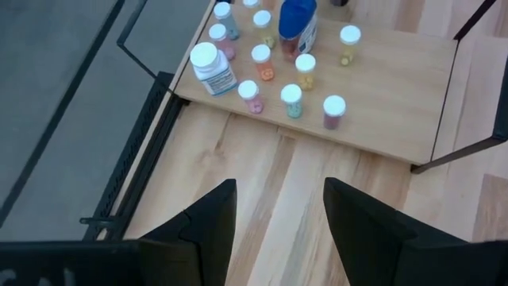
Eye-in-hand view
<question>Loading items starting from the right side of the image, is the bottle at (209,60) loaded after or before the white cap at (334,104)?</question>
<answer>after</answer>
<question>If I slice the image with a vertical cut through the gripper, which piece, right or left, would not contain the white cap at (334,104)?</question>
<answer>left</answer>
